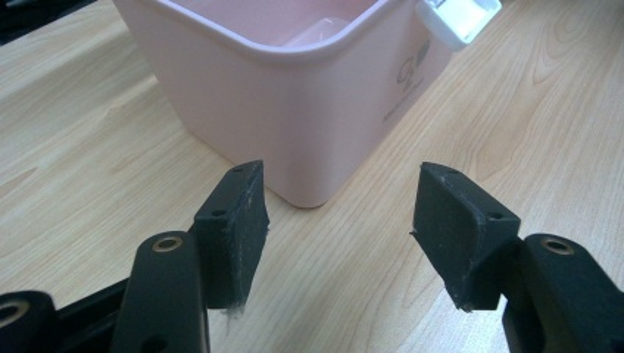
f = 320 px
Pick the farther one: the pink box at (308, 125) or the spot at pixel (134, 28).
the spot at pixel (134, 28)
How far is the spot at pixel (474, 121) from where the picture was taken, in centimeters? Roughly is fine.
26 centimeters
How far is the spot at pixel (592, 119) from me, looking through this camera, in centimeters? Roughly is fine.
26 centimeters
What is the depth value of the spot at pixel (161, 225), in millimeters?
216 millimeters
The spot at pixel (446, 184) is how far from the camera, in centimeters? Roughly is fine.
9 centimeters
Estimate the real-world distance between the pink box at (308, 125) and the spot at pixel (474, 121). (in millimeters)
177 millimeters
